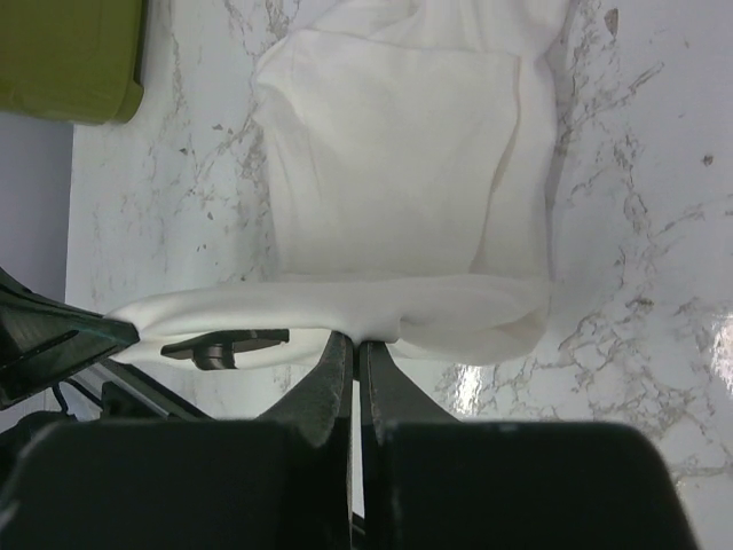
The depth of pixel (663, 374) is 246 millimetres.
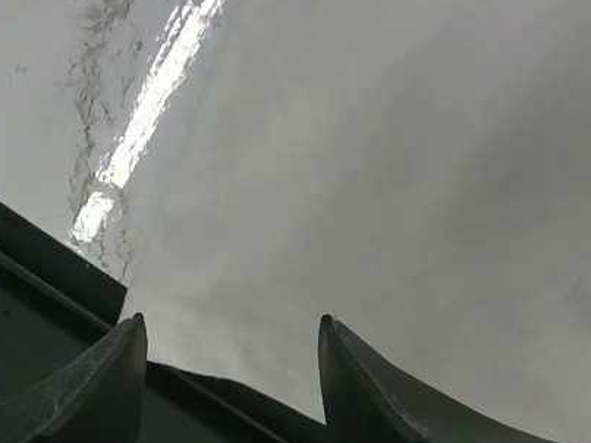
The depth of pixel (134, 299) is 206 millimetres.
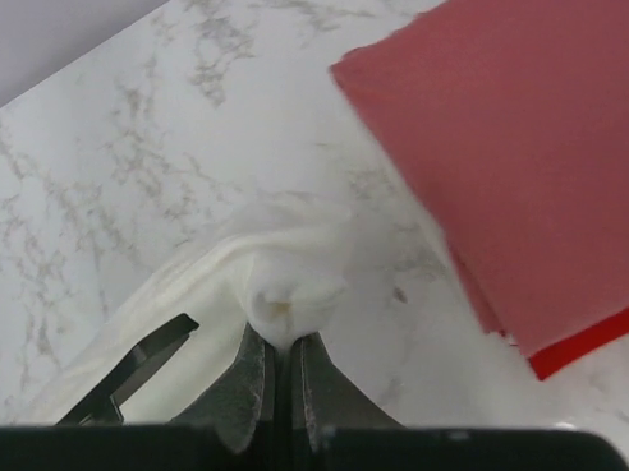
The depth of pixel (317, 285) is 125 millimetres.
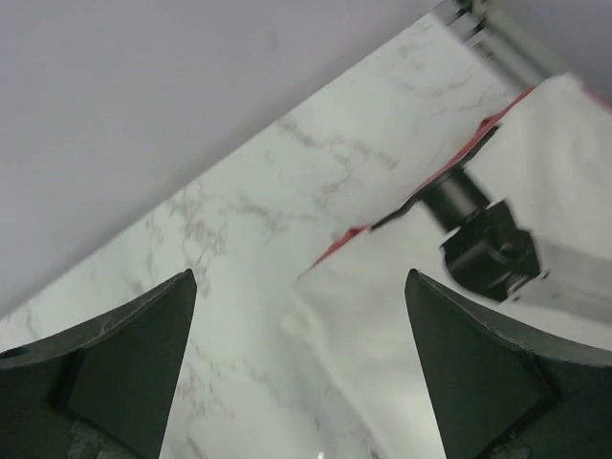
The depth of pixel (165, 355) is 118 millimetres.
